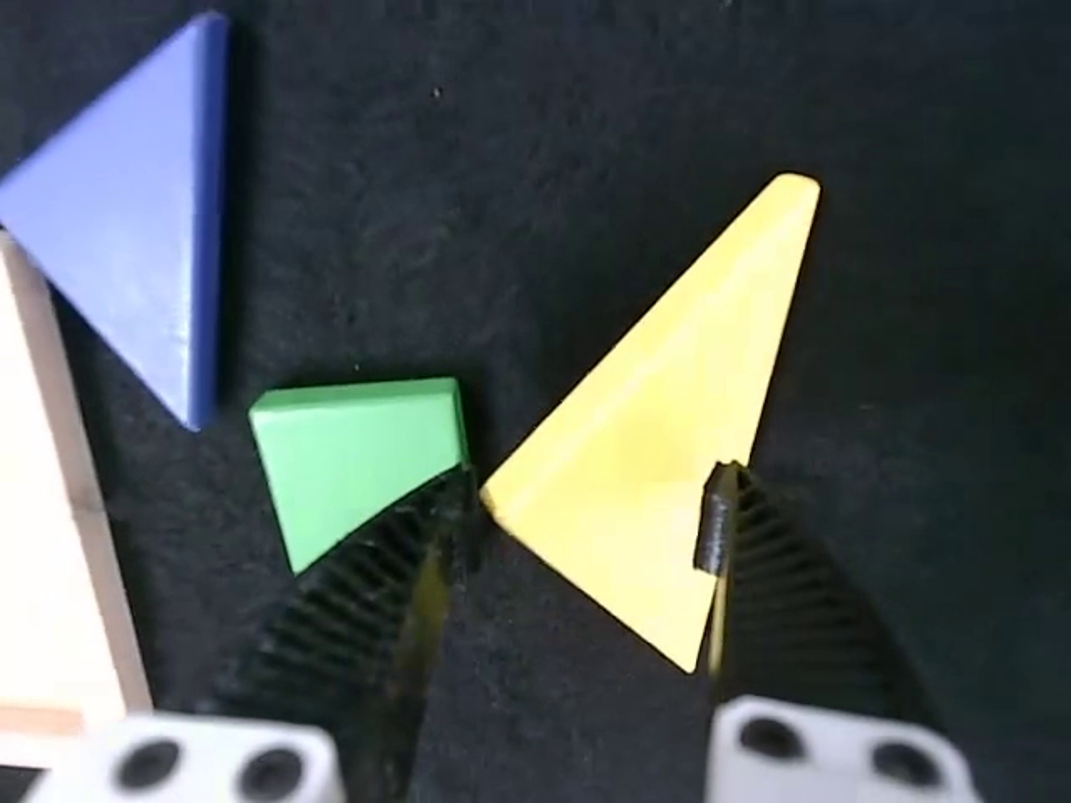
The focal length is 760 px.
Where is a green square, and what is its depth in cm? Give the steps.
Position in the image: (355, 457)
Edges: (267, 486), (462, 432)
Size in the image = sqrt((462 - 267)^2 + (486 - 432)^2) = 202 px
True size ≈ 3.5 cm
Distance from the camera = focal length * true size / size in the image = 760 * 3.5 / 202 = 13.2 cm
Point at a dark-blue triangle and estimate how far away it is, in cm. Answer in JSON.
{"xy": [141, 201], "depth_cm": 11.1}
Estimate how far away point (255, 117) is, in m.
0.112
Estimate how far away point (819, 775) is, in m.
0.071
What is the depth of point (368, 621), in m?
0.094
